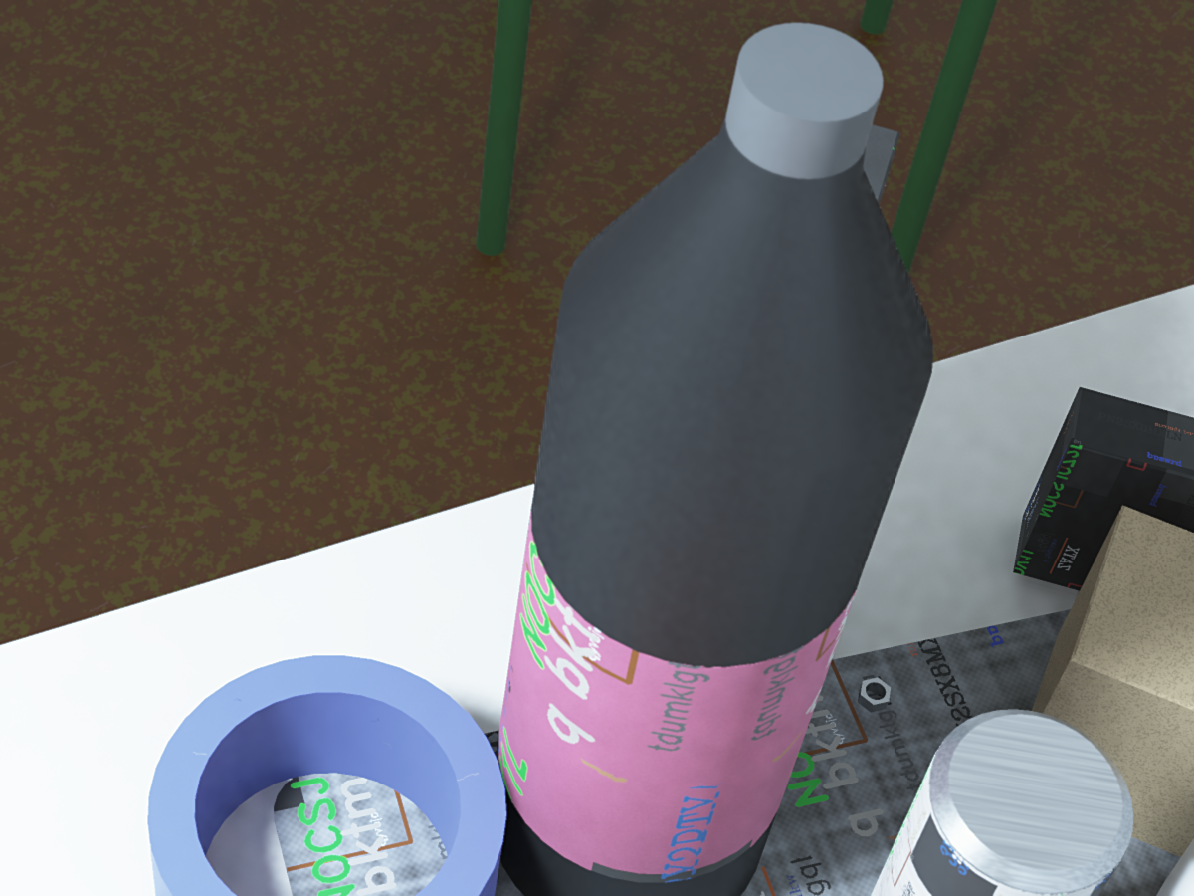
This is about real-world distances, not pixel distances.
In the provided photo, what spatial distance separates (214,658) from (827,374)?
304mm

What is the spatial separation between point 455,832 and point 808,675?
0.14 m

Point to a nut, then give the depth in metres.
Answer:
[878, 688], 0.717 metres

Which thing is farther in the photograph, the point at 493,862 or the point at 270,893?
the point at 270,893

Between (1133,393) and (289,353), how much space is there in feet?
3.90

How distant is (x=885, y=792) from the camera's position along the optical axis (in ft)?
2.28

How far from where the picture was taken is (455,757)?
63.1cm

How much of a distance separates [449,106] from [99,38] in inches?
13.98

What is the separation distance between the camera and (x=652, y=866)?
0.61 m

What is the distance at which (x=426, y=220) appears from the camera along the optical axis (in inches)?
79.67

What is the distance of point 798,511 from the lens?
484 millimetres

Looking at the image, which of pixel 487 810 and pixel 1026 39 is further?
pixel 1026 39

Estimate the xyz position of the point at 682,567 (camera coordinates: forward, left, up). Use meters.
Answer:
(0.501, -0.020, -0.028)

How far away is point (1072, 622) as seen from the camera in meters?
0.70

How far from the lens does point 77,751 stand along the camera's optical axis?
0.67 metres

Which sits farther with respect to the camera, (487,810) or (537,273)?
(537,273)

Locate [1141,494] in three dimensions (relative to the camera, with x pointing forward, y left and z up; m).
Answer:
(0.708, -0.180, -0.015)

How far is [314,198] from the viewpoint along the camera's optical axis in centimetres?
202.6
